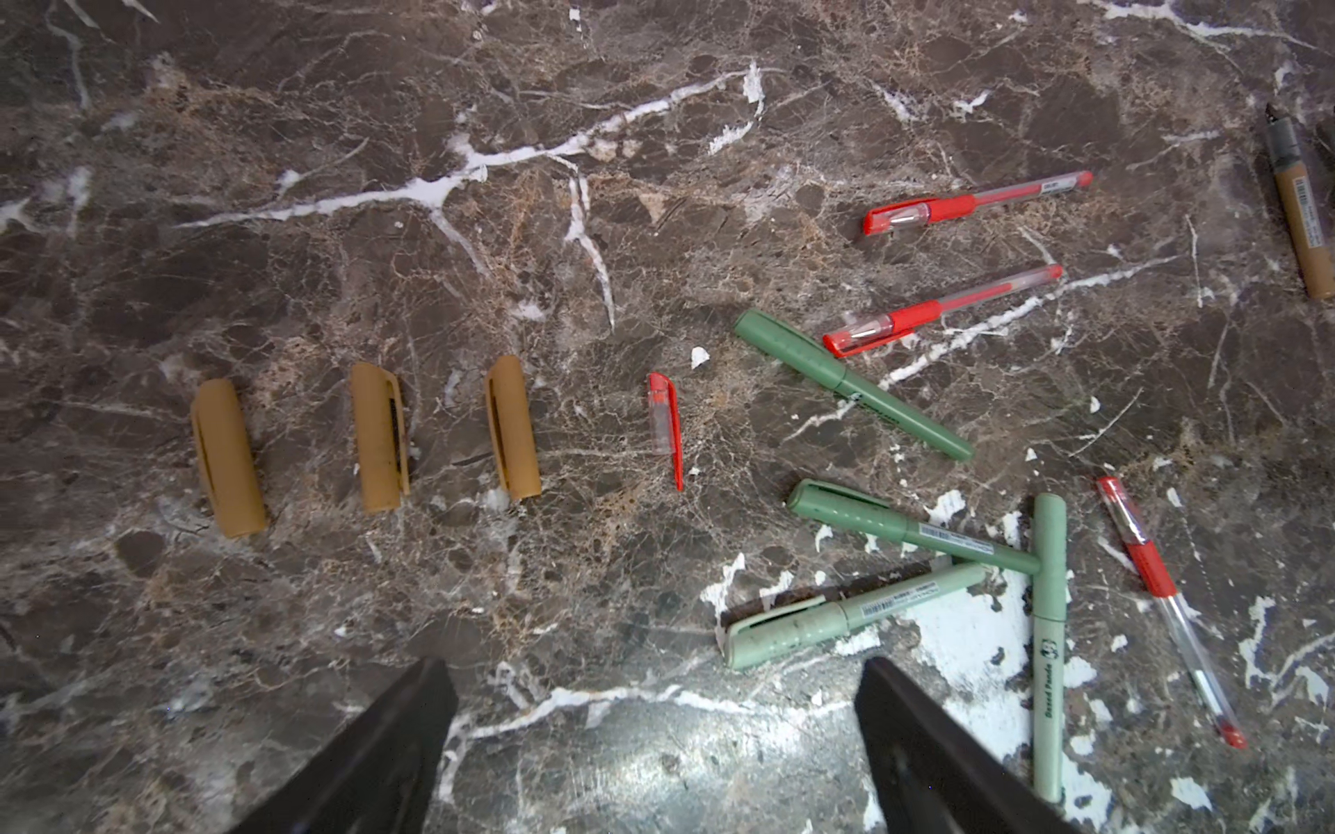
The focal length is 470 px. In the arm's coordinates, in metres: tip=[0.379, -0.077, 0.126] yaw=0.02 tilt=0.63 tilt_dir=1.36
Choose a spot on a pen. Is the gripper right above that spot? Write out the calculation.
Pen: at (878, 331)
Where the gripper would land: (601, 577)
Gap right in the image ≈ 0.138 m
Gap up in the image ≈ 0.111 m
Image right, in the arm's axes = (cos(yaw), sin(yaw)) = (cos(0.02), sin(0.02)) = (1.000, 0.020)
Image up, in the arm's axes = (-sin(yaw), cos(yaw)) = (-0.020, 1.000)
Move = gap right × image right + gap up × image up = 0.138 × (1.000, 0.020) + 0.111 × (-0.020, 1.000) = (0.136, 0.114) m
Target = tip + move = (0.379, -0.077) + (0.136, 0.114) = (0.515, 0.037) m
Length of the move = √(0.136² + 0.114²) = 0.177 m
Lined up (within 0.02 m)? 0.177 ≥ 0.02, so no
